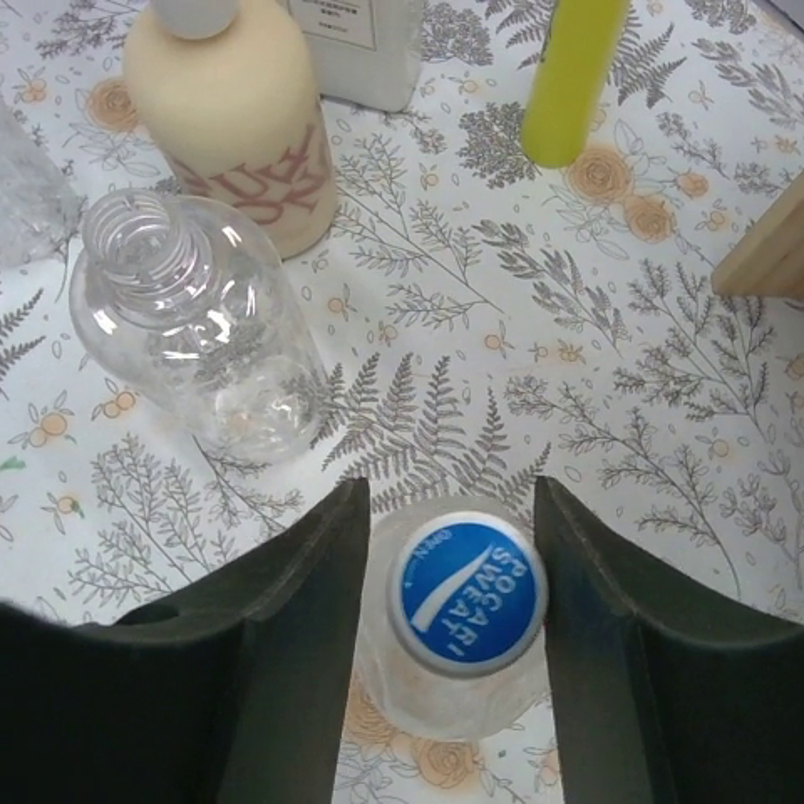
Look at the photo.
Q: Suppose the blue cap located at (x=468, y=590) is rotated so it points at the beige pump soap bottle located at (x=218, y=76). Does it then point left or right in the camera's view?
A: Left.
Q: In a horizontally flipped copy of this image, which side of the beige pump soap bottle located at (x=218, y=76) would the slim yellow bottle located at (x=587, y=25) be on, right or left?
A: Left.
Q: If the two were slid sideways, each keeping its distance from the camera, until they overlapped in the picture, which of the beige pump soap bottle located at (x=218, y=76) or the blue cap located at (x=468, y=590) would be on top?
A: The blue cap.
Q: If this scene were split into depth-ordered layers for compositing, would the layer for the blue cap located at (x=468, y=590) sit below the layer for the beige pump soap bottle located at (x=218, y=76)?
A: No.
